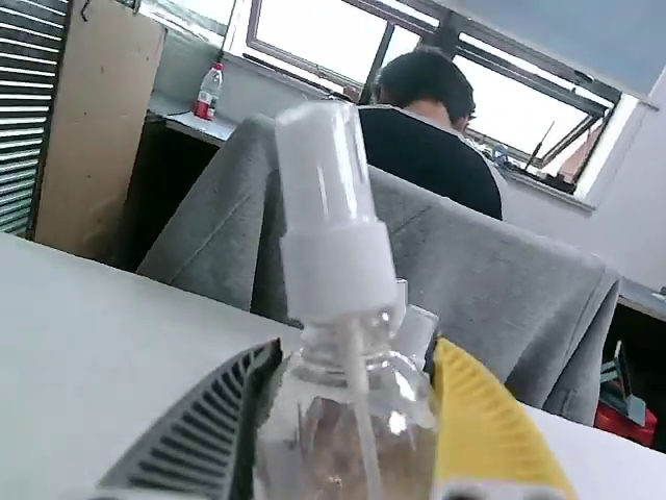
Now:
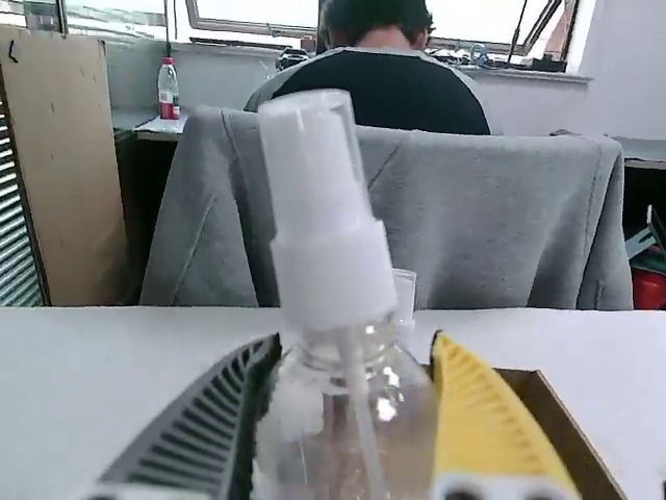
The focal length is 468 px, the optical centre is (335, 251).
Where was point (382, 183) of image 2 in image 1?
[406, 234]
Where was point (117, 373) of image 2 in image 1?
[108, 330]
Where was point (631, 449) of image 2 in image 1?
out of view
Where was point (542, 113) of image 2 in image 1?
[542, 225]
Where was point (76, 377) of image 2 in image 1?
[67, 321]
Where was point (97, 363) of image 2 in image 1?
[90, 314]
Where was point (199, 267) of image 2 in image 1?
[207, 257]
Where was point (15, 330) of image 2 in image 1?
[16, 260]
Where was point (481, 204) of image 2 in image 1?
[486, 282]
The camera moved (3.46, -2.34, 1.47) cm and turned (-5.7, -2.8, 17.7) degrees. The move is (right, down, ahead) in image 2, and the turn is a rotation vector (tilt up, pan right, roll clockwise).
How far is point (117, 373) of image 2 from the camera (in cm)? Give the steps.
In image 1: (108, 330)
Lens distortion: small
With the camera's turn undone = (108, 330) rotated by (5.7, 2.8, -17.7) degrees = (165, 341)
Disparity in x = 165 - 117 = 48 px
Pixels from centre = 165 - 335 = -170 px
Depth = (focal length * move right - pixels from centre * move ahead) / disparity = (468 * 3.46 - (-170) * 1.47) / 48 = (1619.28 - (-249.9)) / 48 = 1869.18 / 48 = 38.9 cm
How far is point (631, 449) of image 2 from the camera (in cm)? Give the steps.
In image 1: out of view, so can't triangulate
Depth by eye ~ 34.5 cm
